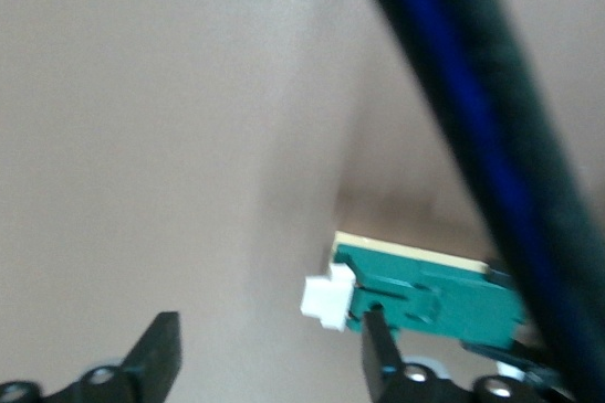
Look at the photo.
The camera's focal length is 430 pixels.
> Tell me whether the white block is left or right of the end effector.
right
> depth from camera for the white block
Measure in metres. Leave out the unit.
0.256
